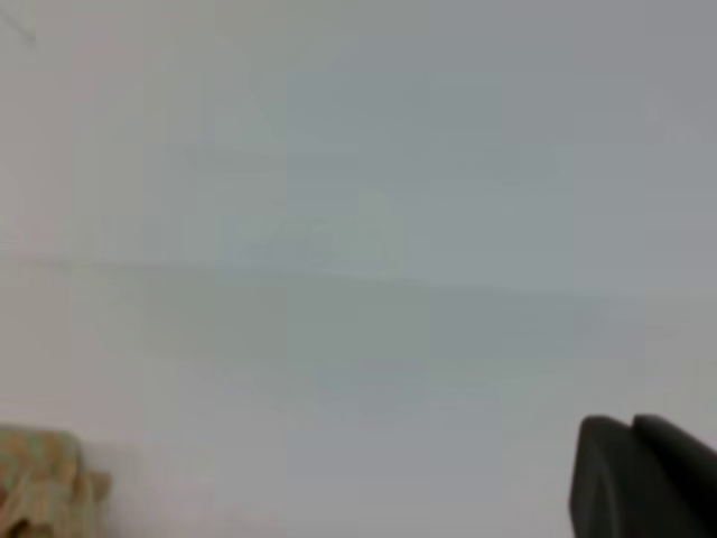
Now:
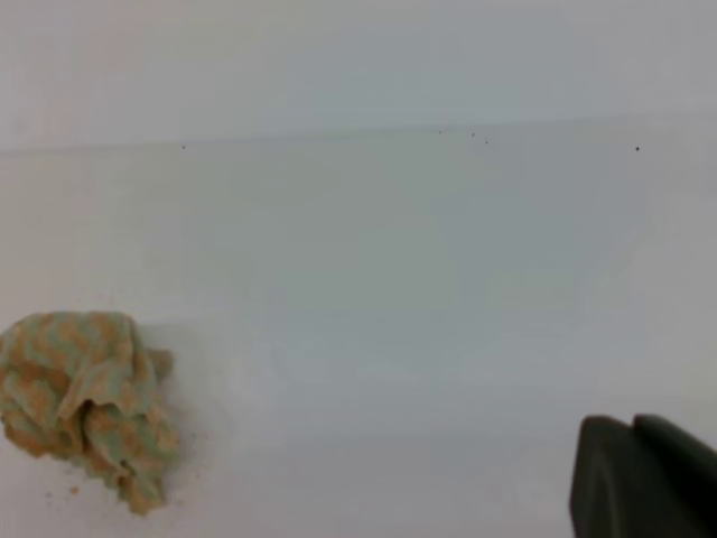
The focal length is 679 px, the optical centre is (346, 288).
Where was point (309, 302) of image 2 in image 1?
[251, 467]
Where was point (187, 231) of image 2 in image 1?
[139, 383]
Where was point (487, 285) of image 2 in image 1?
[426, 466]
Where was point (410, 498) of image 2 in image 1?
out of view
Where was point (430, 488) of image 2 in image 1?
out of view
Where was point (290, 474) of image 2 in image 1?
out of view
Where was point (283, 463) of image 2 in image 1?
out of view
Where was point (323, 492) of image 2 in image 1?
out of view
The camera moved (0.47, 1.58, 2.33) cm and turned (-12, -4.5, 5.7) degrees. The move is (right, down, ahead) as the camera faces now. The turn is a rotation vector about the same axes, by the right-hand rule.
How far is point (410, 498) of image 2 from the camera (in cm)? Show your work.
Match in image 1: out of view, so can't triangulate
Depth by eye ≈ 32.3 cm
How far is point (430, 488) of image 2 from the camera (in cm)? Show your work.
Match in image 1: out of view, so can't triangulate
Depth by eye ≈ 32.7 cm
